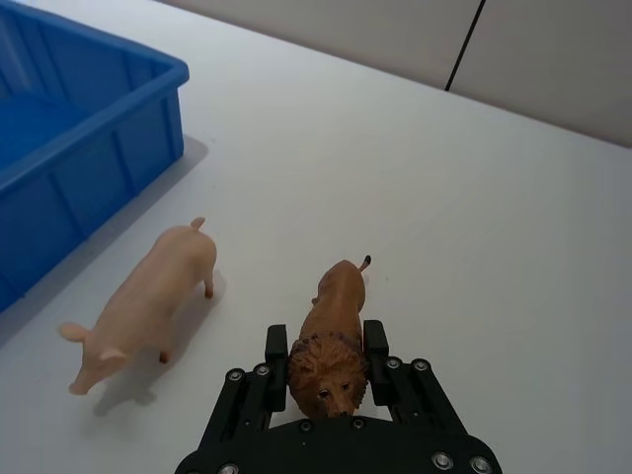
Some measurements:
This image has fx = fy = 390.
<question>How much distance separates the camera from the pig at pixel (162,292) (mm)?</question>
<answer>178 mm</answer>
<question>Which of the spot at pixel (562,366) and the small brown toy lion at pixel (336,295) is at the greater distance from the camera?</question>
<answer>The spot at pixel (562,366)</answer>
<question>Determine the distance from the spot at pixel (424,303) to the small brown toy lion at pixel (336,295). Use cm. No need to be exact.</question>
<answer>10 cm</answer>
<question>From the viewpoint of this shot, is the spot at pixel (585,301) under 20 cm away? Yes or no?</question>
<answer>No</answer>
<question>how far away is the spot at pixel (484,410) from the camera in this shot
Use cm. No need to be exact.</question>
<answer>20 cm</answer>
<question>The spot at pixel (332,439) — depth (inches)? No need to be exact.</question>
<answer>4 in</answer>
